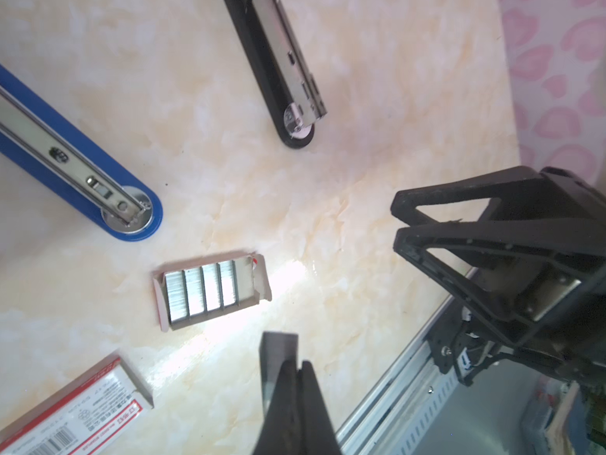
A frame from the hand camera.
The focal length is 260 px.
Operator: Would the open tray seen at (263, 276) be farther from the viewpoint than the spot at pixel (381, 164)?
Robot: Nope.
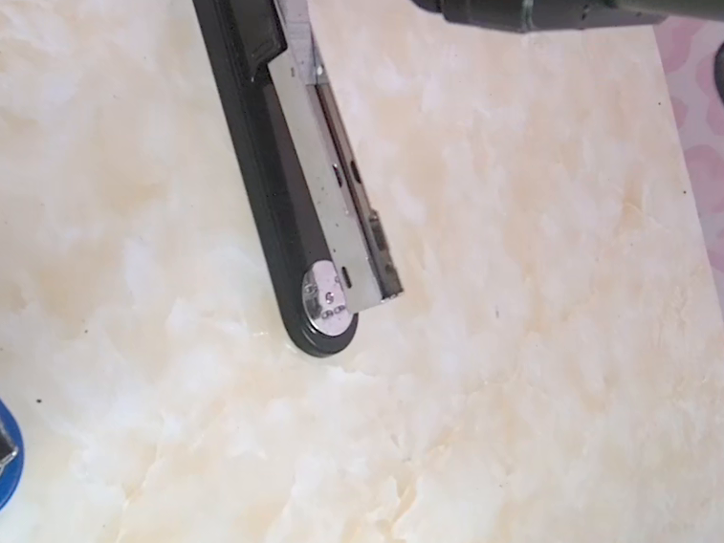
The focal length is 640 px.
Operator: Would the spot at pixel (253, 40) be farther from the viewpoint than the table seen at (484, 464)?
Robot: Nope.
